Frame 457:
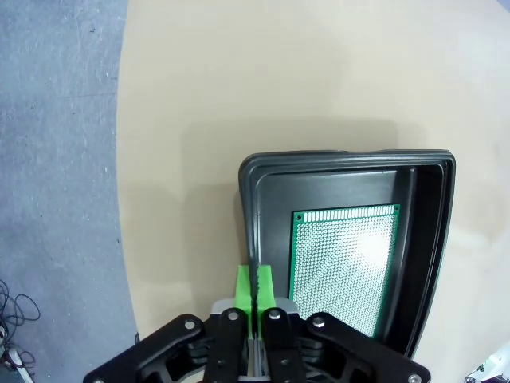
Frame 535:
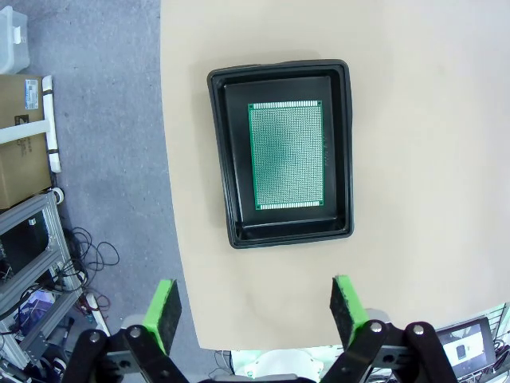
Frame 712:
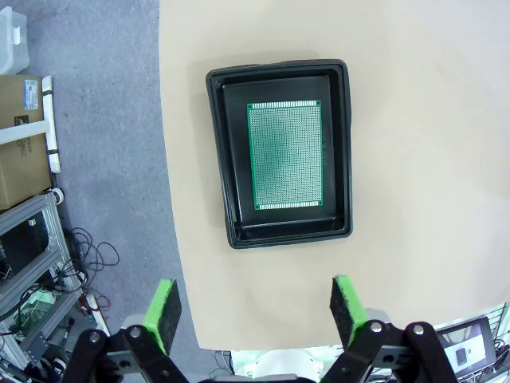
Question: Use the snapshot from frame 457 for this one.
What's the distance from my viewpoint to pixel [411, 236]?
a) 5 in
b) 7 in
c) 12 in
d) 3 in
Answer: b)

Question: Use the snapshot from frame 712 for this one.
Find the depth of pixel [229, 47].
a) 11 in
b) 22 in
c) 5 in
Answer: a)

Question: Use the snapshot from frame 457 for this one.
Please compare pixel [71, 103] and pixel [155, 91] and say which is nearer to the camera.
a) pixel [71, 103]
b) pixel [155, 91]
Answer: b)

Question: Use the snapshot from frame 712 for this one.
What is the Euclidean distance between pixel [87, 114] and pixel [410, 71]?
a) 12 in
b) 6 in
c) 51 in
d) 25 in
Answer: c)

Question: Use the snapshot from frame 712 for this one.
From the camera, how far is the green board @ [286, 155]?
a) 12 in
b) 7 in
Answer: a)

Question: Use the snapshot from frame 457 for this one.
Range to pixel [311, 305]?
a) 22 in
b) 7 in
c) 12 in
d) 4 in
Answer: b)

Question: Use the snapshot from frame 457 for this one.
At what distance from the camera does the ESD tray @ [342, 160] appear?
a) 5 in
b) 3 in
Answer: a)

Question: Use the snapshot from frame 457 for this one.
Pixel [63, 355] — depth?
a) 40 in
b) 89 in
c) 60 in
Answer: a)

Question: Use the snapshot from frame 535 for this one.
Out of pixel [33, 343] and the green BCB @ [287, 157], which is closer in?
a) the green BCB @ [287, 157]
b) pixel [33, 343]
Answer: a)

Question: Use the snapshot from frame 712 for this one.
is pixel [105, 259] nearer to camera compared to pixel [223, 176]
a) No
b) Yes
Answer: a)

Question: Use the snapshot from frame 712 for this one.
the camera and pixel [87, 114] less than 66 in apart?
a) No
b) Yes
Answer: b)

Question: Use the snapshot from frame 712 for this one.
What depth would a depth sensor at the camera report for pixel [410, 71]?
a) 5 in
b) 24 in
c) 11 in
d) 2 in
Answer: c)

